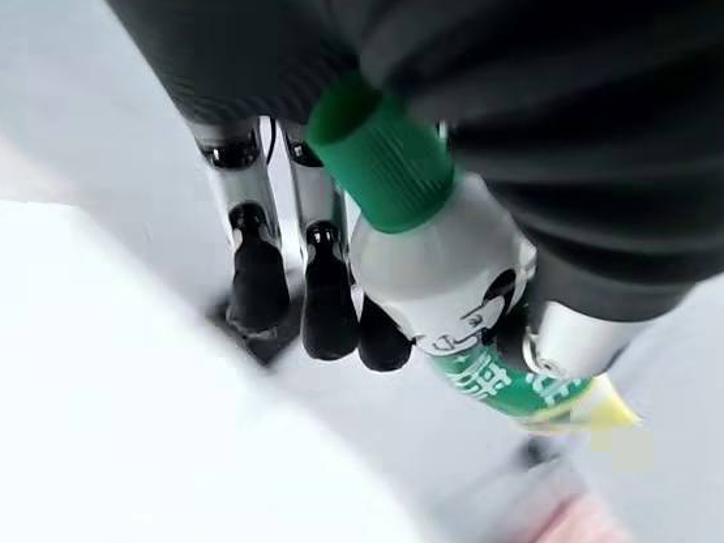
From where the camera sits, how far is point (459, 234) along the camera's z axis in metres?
0.09

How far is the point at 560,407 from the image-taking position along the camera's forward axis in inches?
5.03

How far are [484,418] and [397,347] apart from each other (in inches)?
23.80

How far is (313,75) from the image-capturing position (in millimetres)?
67

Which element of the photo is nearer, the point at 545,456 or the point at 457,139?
the point at 457,139

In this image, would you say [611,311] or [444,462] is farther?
[444,462]

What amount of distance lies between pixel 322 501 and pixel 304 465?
4.8 centimetres

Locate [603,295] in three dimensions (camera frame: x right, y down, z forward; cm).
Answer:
(4.2, 0.4, 7.1)

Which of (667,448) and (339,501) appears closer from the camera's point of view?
(339,501)

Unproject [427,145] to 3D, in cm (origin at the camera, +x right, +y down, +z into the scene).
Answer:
(1.3, -2.4, 8.0)

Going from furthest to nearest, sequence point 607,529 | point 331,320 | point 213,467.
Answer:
point 607,529
point 213,467
point 331,320

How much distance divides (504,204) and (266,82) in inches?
1.70

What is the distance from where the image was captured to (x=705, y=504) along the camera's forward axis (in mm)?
868

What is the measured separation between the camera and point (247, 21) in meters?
0.06

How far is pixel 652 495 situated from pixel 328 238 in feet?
3.38

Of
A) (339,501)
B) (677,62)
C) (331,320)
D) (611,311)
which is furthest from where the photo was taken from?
(339,501)

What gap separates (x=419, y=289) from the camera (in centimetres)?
9.7

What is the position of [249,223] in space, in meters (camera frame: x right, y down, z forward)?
(-0.037, -0.016, 0.139)

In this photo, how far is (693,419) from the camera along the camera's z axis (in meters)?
0.83

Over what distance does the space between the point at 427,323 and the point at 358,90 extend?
57mm

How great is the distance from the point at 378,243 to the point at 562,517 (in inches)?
34.54

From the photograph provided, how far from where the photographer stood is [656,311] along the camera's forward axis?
0.239ft

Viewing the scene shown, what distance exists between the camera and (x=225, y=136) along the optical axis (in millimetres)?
116
